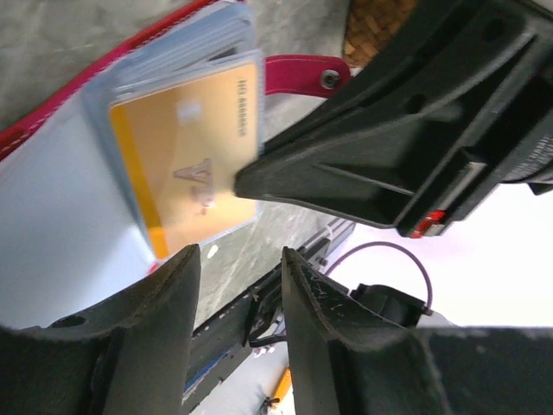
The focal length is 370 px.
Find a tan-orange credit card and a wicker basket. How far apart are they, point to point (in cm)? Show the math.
Tan-orange credit card: at (184, 127), depth: about 13.3 cm
Wicker basket: at (377, 16), depth: about 24.4 cm
Difference across the image: about 14.4 cm
Depth difference = 24.4 - 13.3 = 11.1 cm
Distance = sqrt(difference across the image^2 + depth difference^2) = sqrt(14.4^2 + 11.1^2) = 18.2 cm
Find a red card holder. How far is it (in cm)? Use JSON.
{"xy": [295, 73], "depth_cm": 18.9}
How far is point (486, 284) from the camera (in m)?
0.60
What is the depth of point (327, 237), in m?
0.54
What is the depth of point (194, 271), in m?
0.13
